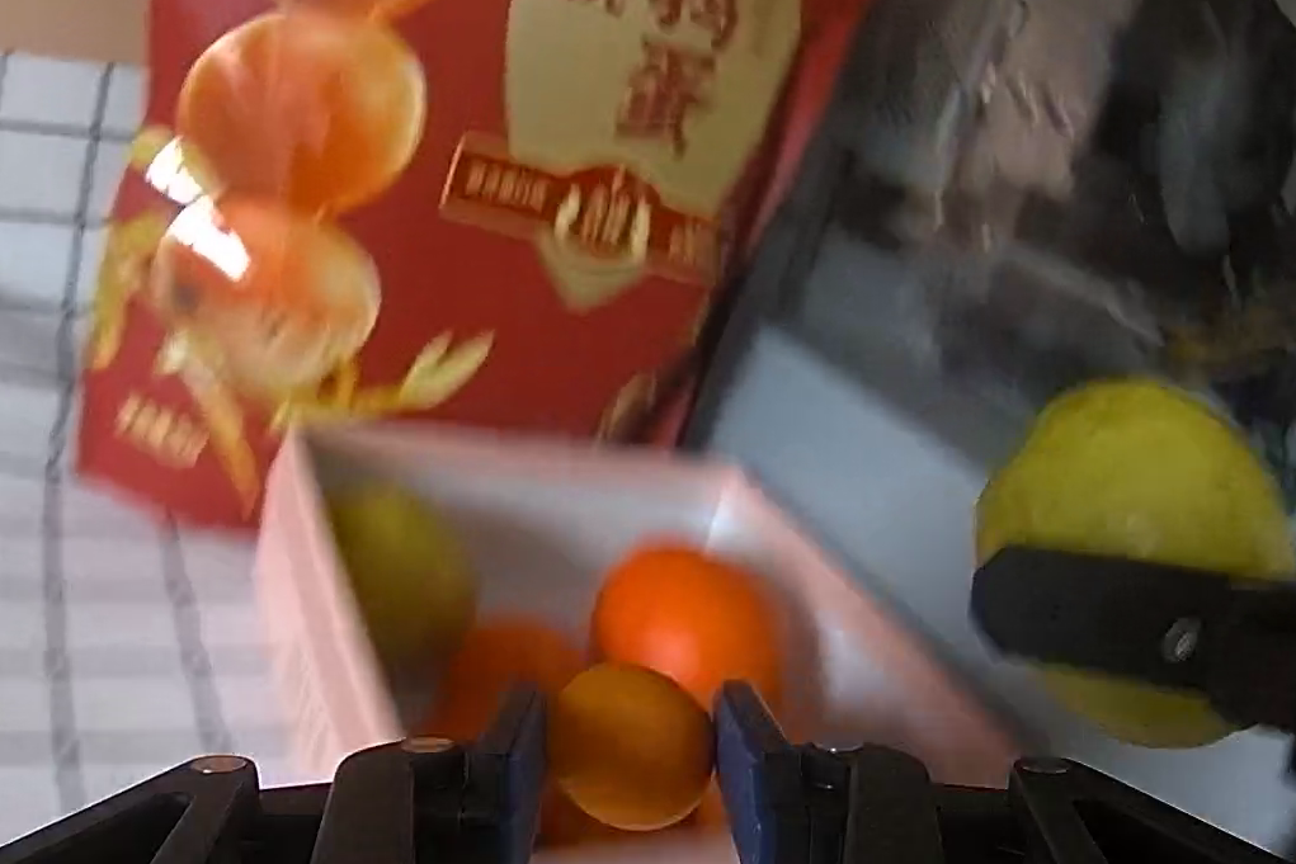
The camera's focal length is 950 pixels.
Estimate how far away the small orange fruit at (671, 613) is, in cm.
32.3
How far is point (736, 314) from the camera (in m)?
0.436
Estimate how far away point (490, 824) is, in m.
0.098
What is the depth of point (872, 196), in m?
0.439
